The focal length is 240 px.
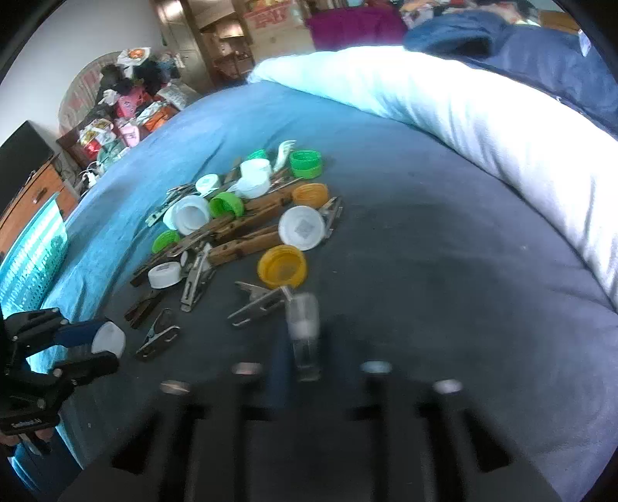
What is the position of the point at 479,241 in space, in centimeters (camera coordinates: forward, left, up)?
(12.8, -11.5, 1.3)

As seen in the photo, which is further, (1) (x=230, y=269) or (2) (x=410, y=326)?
(1) (x=230, y=269)

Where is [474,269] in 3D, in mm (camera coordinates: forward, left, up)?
(117, -100, -5)

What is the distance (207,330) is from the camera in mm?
135

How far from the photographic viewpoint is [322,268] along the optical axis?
0.480 ft

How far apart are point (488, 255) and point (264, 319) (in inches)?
5.72

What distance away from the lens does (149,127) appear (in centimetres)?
125.5

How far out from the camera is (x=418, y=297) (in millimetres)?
118

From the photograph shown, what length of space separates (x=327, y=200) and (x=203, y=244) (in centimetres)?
10.4

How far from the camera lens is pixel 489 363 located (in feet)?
0.273

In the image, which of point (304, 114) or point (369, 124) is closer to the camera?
point (369, 124)

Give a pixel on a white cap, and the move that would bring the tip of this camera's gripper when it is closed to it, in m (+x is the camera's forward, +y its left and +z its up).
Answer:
(301, 229), offset (0.029, 0.005, 0.057)

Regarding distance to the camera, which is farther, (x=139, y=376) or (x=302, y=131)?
(x=302, y=131)

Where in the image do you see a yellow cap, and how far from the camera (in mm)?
(282, 266), 153 mm

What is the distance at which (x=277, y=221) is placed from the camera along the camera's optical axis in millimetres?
184

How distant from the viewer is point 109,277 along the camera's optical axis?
19.4cm

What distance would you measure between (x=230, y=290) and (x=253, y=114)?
1.441ft

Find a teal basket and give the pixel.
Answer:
(27,254)

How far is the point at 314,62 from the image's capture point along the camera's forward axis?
14.87 inches

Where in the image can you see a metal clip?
[303,332]

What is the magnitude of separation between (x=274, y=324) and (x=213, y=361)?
0.043 m
